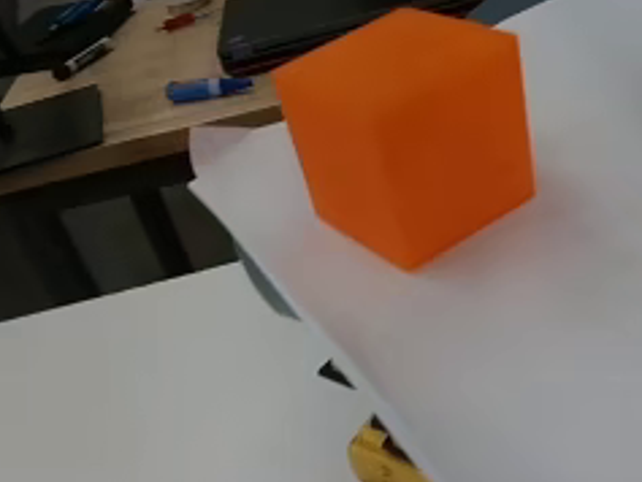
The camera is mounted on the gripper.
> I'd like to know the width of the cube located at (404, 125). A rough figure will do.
5 cm
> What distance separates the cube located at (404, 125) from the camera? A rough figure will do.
17 cm
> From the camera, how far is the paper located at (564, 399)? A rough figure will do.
15 cm
